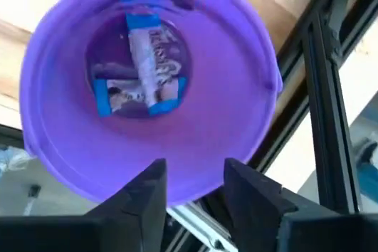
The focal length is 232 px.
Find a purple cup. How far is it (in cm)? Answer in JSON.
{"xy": [229, 135], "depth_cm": 18.1}
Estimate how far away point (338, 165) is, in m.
0.171
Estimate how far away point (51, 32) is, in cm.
10.5
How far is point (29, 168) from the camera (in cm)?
25.1
